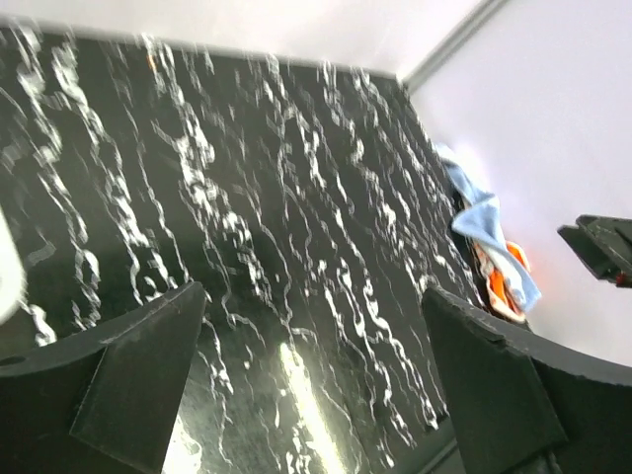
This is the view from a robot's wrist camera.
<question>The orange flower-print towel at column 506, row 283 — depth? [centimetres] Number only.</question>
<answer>78.7</answer>
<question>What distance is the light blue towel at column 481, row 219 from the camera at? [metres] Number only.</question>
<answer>0.844</answer>
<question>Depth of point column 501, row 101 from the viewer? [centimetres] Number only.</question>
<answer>84.1</answer>
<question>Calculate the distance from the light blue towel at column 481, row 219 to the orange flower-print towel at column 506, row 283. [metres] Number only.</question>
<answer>0.149</answer>
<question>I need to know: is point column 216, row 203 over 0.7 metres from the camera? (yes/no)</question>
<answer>no</answer>
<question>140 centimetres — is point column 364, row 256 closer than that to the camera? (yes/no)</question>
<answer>yes</answer>
